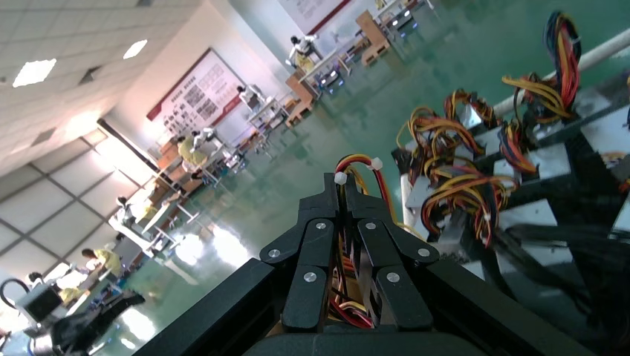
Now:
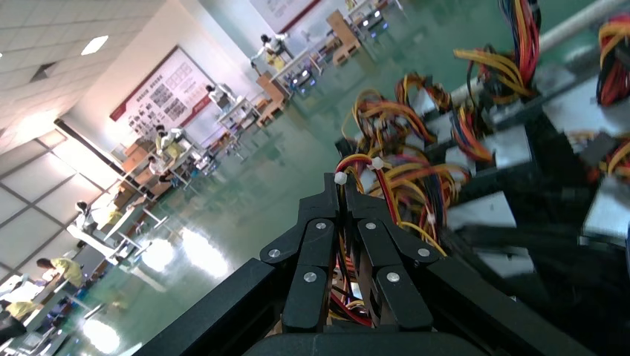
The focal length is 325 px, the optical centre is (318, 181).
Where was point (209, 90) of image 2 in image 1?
[239, 90]
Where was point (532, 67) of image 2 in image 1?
[572, 94]
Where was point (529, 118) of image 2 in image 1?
[569, 137]
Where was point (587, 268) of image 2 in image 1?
[614, 257]
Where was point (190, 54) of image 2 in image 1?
[222, 56]
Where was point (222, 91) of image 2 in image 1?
[252, 92]
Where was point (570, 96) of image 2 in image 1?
[605, 120]
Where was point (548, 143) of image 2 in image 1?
[585, 160]
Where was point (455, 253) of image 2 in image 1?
[508, 246]
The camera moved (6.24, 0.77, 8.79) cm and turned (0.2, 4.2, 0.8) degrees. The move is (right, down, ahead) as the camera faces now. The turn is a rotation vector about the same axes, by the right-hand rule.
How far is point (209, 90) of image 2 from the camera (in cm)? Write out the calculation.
Match in image 1: (239, 90)
Lens distortion: small
With the camera's turn undone = (239, 90) rotated by (-0.2, -4.2, -0.8) degrees = (212, 91)
Disparity in x = 212 - 209 = 3 px, too small to triangulate
Estimated depth ≈ 766.3 cm
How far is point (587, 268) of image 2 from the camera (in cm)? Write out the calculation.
Match in image 1: (614, 257)
Lens distortion: small
With the camera's turn undone = (614, 257) rotated by (-0.2, -4.2, -0.8) degrees = (574, 250)
Disparity in y = 250 - 268 = -18 px
Pixels from centre = 250 - 181 = 69 px
Depth = (focal length * move down - pixels from centre * move ahead) / disparity = (325 * 0.77 - 69 * 8.79) / (-18) = (250.25 - 606.51) / (-18) = -356.26 / (-18) = 19.8 cm
